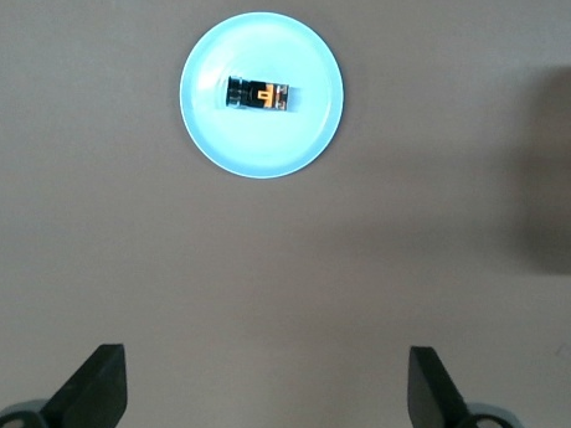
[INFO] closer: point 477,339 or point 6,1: point 6,1
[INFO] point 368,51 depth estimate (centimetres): 54.6
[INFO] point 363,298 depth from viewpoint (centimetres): 61.1
